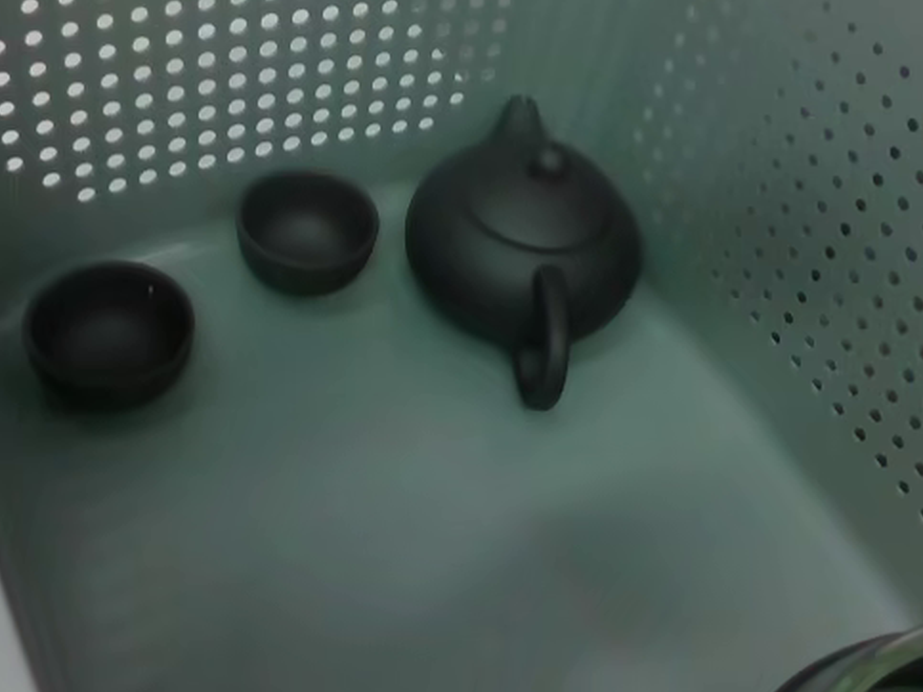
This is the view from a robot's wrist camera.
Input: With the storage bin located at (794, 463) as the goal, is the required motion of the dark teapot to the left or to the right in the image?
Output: right
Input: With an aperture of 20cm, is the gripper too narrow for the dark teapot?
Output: no
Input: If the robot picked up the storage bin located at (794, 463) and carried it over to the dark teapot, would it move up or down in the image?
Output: up
